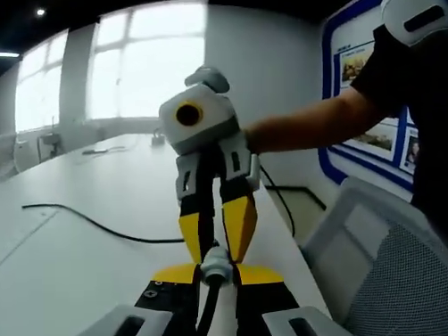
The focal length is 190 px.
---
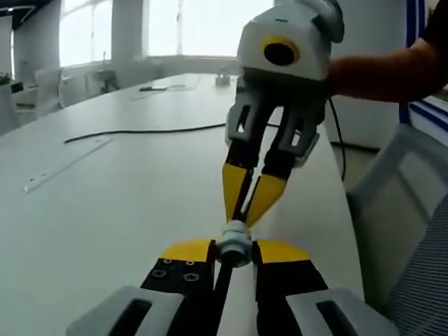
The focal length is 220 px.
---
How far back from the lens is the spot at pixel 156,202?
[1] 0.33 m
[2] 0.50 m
[1]
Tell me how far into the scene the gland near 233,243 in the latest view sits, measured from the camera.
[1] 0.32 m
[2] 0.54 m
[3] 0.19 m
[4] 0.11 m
[4]
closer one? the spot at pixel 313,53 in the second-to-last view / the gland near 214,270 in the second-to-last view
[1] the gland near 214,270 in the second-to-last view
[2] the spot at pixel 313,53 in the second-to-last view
[1]
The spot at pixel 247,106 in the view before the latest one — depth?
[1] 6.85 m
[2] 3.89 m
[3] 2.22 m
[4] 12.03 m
[3]
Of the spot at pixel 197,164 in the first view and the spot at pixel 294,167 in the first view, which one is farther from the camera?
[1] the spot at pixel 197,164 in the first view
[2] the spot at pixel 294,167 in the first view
[2]
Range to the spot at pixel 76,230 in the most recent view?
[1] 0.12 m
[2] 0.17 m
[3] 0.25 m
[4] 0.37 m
[3]
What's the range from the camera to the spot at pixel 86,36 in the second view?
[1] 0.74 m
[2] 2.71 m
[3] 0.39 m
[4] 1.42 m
[2]
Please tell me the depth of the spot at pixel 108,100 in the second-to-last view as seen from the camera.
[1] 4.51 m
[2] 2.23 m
[2]
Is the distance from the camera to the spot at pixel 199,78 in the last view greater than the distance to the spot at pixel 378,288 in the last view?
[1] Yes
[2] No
[1]
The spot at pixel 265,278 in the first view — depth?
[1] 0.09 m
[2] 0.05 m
[1]
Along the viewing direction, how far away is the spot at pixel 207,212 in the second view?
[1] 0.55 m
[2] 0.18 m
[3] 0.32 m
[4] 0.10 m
[3]
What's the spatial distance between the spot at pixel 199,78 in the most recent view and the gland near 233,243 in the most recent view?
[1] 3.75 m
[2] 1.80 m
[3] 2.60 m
[2]
